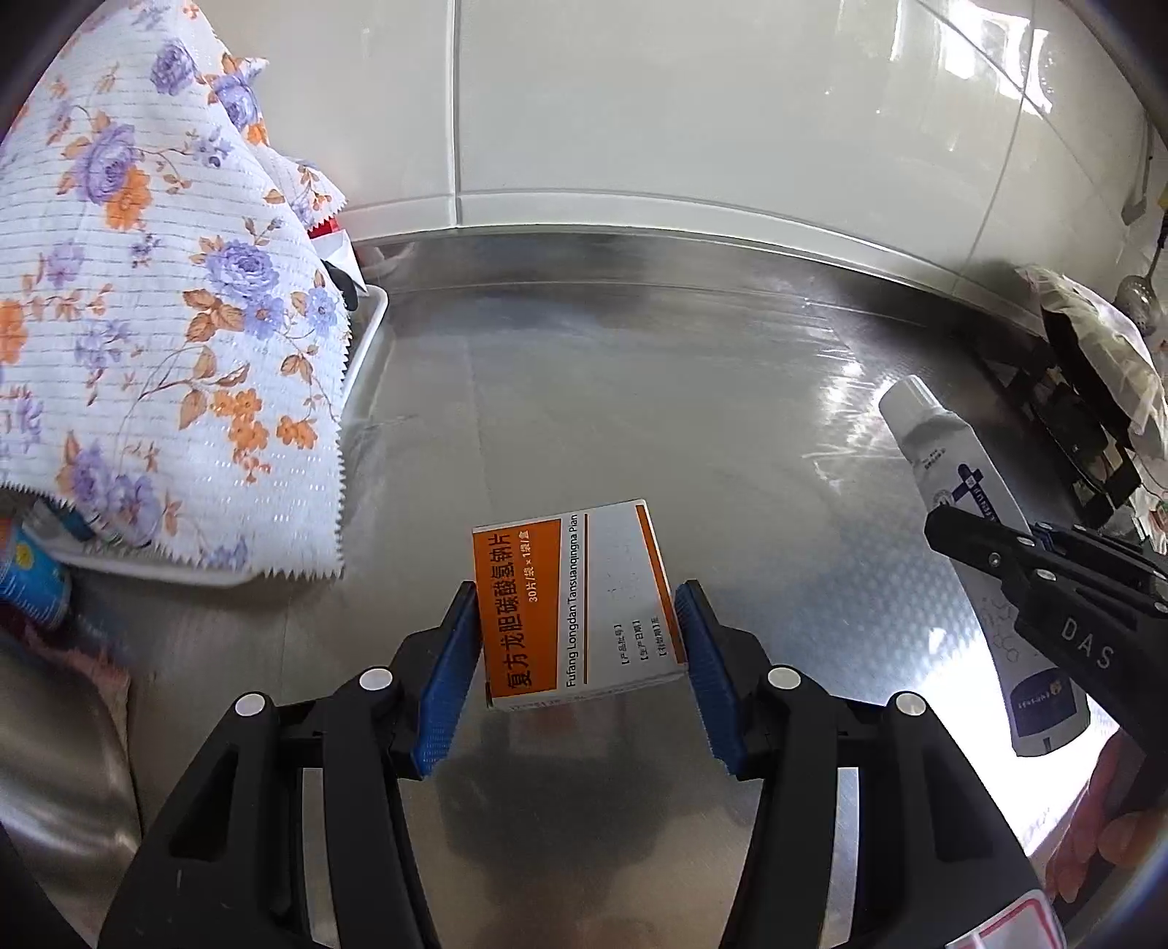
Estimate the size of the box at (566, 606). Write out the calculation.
Real span ≈ 4.8 cm
Endpoints: (482, 622), (669, 588)
Span in the image = √((669 − 482)² + (622 − 588)²) = 190 px
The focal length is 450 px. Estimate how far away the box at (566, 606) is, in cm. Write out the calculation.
Depth = focal length × real span / span in the image = 450 × 4.8 / 190 = 11.4 cm
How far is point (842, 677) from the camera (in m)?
0.167
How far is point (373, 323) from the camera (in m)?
0.271
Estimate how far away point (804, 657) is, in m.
0.174
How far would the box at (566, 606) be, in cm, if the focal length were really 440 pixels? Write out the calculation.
Depth = focal length × real span / span in the image = 440 × 4.8 / 190 = 11.1 cm
